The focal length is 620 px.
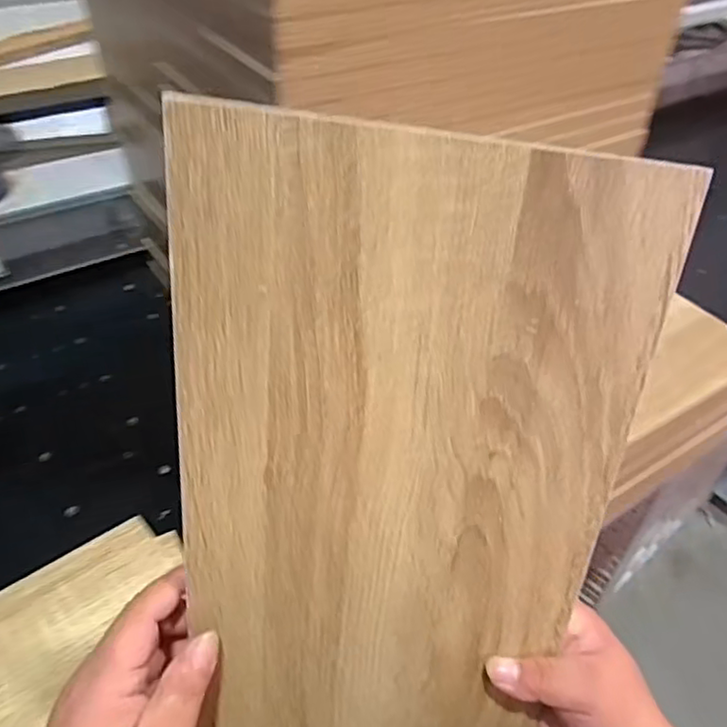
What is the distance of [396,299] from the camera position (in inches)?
9.82

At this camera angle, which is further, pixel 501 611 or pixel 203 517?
pixel 501 611

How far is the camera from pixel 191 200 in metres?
0.23

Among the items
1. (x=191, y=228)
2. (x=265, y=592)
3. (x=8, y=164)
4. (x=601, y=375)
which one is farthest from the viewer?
(x=8, y=164)

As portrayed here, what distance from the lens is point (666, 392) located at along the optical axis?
0.49m

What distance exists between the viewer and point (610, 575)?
4.382 ft

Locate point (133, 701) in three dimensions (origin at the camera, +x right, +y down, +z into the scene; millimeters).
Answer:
(-101, 149, 264)

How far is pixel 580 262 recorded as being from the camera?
24.7 centimetres

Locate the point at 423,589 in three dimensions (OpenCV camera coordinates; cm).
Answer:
(3.1, 11.4, 30.0)

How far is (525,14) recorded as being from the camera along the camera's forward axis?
0.47m

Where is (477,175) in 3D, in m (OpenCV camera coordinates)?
(0.042, -0.066, 0.235)

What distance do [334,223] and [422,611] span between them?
194mm

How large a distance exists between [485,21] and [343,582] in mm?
378

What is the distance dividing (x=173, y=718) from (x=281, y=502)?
10.8 cm

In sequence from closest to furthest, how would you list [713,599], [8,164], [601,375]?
[601,375] < [8,164] < [713,599]

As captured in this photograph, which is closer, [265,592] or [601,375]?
[601,375]

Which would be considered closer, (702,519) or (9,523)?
(9,523)

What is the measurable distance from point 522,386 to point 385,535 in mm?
95

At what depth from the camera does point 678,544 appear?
1.53 m

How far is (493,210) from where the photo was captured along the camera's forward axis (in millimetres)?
239

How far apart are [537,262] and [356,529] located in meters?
0.14

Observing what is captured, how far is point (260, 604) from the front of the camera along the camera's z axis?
11.70 inches

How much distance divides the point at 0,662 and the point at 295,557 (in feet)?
0.91
